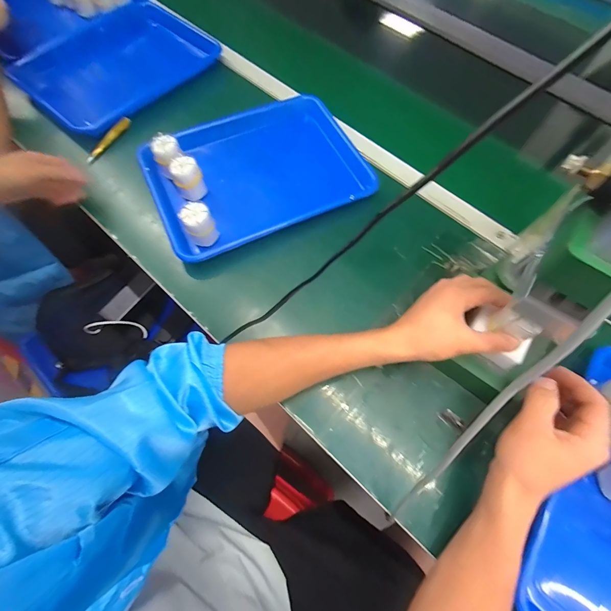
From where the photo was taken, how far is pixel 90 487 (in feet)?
0.727

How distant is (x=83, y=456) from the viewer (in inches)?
9.00

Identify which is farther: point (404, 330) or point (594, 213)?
point (404, 330)

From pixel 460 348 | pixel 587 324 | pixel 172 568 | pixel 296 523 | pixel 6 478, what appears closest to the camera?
pixel 587 324

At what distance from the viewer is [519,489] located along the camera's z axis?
283 millimetres

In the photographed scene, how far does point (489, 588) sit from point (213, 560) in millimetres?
327

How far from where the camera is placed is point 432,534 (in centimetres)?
33.3

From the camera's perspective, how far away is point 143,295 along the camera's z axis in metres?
0.644

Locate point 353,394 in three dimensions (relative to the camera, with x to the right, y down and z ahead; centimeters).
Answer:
(6.1, 11.3, 38.9)

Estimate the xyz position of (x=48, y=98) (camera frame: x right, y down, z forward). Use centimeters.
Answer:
(-52.1, -42.0, 62.5)

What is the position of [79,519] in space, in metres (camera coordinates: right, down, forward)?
(-0.160, 0.152, 0.219)

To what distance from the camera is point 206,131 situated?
527 millimetres

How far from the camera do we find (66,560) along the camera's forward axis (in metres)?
0.208

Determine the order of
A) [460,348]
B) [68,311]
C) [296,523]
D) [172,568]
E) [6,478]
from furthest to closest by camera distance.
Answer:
[68,311], [296,523], [172,568], [460,348], [6,478]

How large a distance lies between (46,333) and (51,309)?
0.165ft

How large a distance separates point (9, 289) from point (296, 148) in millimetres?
751

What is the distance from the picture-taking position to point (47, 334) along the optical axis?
62.1cm

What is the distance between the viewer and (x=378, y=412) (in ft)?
1.248

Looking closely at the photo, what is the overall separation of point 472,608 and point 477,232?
46.3 centimetres

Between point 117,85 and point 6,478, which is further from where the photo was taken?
point 117,85

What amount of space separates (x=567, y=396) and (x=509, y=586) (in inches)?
7.10

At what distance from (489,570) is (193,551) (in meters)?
0.348

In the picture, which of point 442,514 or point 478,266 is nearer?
point 442,514
